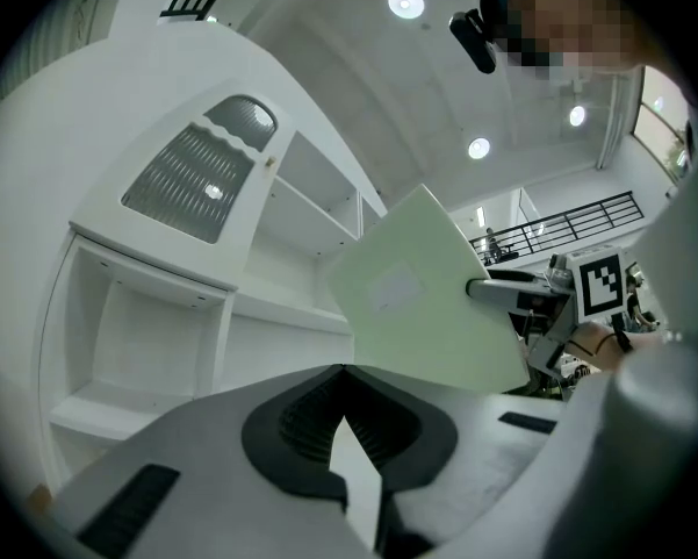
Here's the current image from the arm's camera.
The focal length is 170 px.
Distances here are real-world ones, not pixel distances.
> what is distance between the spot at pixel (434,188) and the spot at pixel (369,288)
It comes to 590.5 centimeters.
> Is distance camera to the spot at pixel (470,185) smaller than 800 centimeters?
Yes.
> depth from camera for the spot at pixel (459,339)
20.2 centimeters, roughly.
